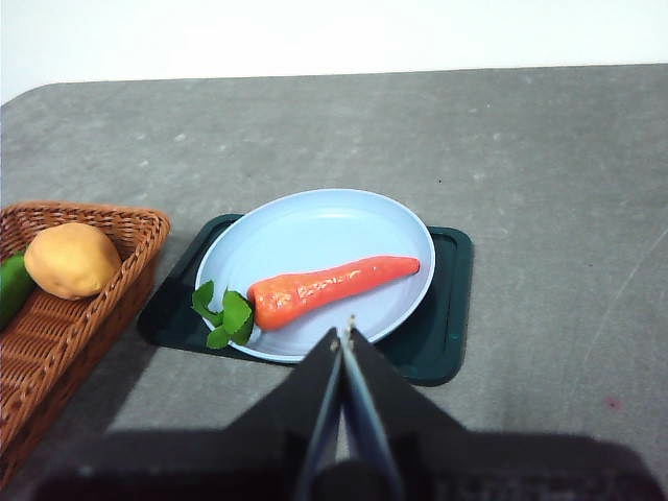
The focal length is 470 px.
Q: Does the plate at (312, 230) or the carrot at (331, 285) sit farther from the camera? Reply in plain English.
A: That's the plate.
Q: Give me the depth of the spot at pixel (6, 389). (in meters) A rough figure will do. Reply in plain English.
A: Around 0.36 meters.
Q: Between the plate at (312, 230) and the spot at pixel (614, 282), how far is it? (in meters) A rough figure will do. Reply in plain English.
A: Best guess: 0.26 meters.
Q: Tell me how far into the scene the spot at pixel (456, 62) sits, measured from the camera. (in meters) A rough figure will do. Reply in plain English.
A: The spot at pixel (456, 62) sits about 0.71 meters away.
